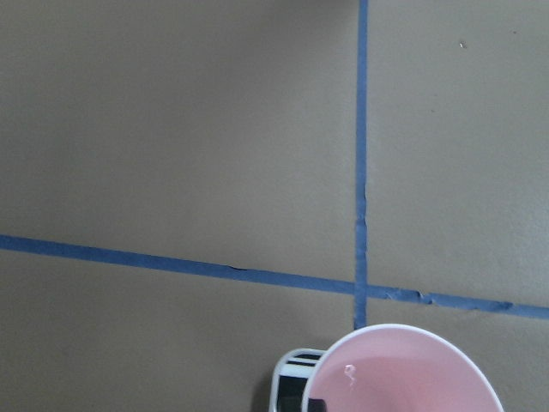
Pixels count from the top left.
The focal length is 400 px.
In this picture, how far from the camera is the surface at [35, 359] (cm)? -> Roughly 25.6 cm.
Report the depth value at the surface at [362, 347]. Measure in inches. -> Around 8.3 in.
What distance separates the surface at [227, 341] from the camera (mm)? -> Somewhere near 281 mm.
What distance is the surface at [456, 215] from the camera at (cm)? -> I'd say 35.2 cm.
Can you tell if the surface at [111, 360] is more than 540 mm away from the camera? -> No.
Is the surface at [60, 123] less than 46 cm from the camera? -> Yes.
